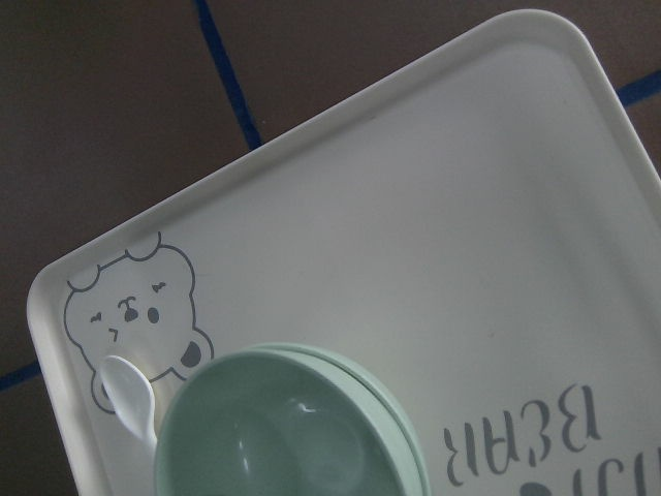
Can you measure the surface at (413, 264) to the surface at (435, 292)?
About 0.019 m
Can you measure the surface at (69, 420) to the surface at (112, 250)?
About 0.119 m
Can you measure the surface at (81, 57) to the surface at (342, 268)?
About 0.246 m
distance from camera to the surface at (112, 250)?
About 0.323 m
Which sits further from the lens, the surface at (81, 57) or the surface at (435, 292)?
The surface at (81, 57)
